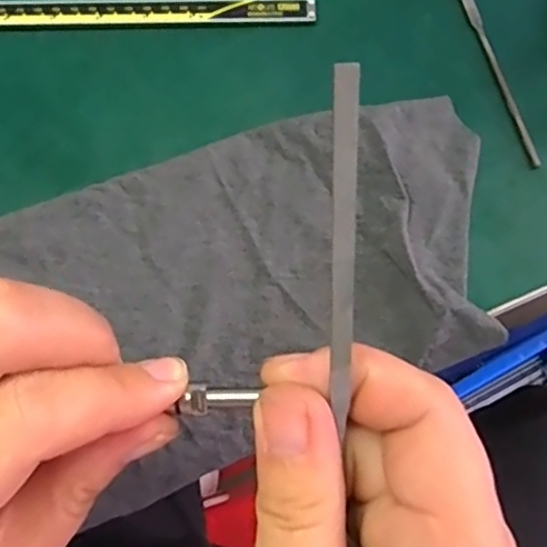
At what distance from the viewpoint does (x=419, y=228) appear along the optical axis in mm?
301

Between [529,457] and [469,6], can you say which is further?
[529,457]

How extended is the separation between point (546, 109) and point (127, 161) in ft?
0.72

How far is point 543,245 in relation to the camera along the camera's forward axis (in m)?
0.30

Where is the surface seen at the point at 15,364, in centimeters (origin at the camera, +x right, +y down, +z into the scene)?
(-5.1, 1.7, 12.9)

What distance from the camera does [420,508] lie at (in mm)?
144

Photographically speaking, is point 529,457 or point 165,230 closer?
point 165,230

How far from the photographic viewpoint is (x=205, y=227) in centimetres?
30.4

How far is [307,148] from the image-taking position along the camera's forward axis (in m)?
0.31

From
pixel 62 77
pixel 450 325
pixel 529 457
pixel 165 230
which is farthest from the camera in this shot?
pixel 529 457

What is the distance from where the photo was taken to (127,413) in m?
0.14

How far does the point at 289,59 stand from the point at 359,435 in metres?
0.23

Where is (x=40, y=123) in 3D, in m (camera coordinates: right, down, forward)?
(-0.124, -0.080, 0.334)

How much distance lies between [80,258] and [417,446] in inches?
7.96

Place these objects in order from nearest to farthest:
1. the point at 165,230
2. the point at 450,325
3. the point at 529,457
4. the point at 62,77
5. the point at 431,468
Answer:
the point at 431,468, the point at 450,325, the point at 165,230, the point at 62,77, the point at 529,457

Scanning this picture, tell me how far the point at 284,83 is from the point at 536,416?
1.195ft

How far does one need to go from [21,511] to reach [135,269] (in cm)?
15.6

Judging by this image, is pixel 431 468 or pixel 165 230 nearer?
pixel 431 468

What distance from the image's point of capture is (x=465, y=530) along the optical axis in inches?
5.51

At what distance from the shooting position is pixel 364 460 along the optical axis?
0.526 feet

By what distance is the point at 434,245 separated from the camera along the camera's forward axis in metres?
0.30

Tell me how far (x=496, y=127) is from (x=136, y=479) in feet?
0.78

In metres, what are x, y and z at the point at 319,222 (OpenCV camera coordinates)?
(0.022, -0.025, 0.302)
